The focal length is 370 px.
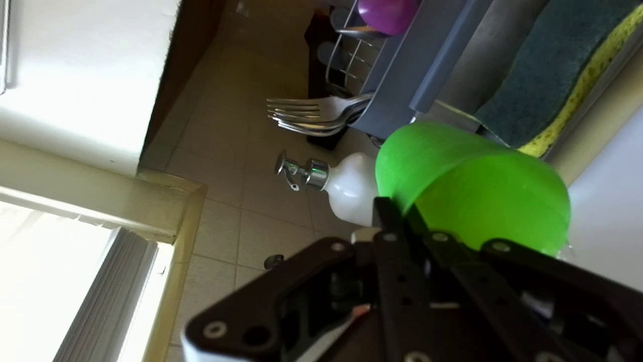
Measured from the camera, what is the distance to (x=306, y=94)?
1147mm

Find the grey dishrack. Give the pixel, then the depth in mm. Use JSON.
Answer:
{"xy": [402, 90], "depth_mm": 318}

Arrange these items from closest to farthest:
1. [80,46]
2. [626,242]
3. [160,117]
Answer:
1. [626,242]
2. [80,46]
3. [160,117]

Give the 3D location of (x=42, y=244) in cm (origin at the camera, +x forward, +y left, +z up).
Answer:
(35.3, 26.9, -5.9)

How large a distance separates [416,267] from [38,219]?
1.363 feet

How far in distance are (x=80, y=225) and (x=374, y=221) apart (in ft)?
1.20

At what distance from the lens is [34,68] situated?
0.39 meters

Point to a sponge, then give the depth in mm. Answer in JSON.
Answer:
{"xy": [557, 76], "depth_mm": 265}

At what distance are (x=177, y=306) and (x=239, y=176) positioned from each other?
264mm

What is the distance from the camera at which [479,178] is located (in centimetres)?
19.0

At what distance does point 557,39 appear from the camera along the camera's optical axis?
0.899 ft

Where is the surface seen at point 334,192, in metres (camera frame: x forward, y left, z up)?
(0.391, -0.011, -0.010)

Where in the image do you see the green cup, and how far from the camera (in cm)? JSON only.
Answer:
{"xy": [482, 191], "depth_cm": 18.9}

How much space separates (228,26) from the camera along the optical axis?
4.306 feet

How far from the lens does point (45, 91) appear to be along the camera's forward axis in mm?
408

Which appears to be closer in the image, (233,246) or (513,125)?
(513,125)

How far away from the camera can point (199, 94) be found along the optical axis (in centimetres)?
78.7

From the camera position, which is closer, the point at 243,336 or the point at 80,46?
the point at 243,336

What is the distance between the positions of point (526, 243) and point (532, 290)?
0.216 feet

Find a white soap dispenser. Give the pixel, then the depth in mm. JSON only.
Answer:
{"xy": [351, 188], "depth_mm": 382}

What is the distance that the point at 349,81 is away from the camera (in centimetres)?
67.1
